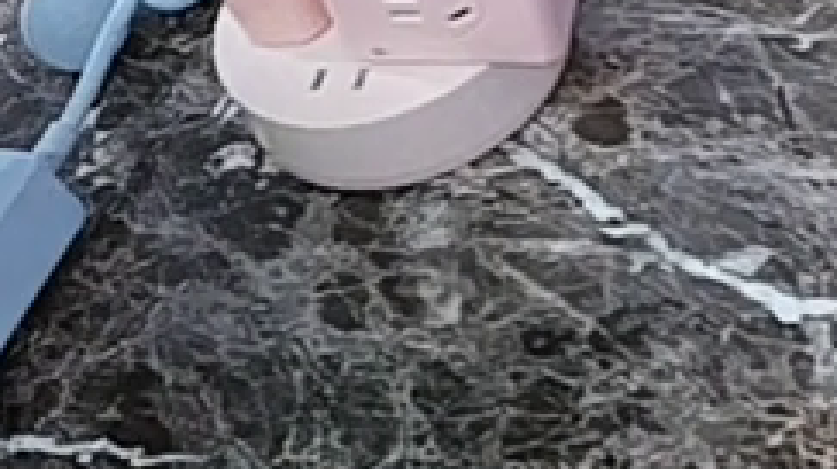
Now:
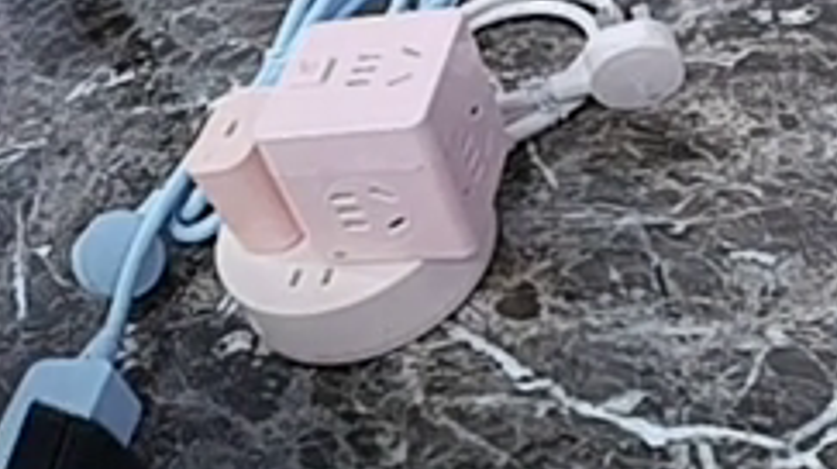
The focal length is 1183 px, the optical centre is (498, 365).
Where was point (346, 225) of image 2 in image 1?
[391, 14]
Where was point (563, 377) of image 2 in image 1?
[663, 223]
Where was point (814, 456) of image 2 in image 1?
out of view
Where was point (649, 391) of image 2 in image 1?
[776, 249]
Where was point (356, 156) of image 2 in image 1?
out of view
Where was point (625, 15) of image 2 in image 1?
out of view
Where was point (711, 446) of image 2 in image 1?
out of view
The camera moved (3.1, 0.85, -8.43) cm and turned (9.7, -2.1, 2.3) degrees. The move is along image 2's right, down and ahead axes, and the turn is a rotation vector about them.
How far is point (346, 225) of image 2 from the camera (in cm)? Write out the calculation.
Match in image 1: (391, 14)
Lens distortion: too large to triangulate
Depth ≈ 37.9 cm
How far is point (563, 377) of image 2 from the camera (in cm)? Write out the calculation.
Match in image 1: (663, 223)
Lens distortion: small
Without the rotation = (663, 223) rotated by (-9.7, 2.1, -2.3) degrees = (705, 416)
Shift in x = 705 - 563 = 142 px
Pixels from centre = 705 - 498 = 207 px
Depth = (focal length × move right - pixels from centre × move ahead) / shift = (1183 × 3.1 - 207 × (-8.43)) / 142 = (3667.3 - (-1745.01)) / 142 = 5412.31 / 142 = 38.1 cm
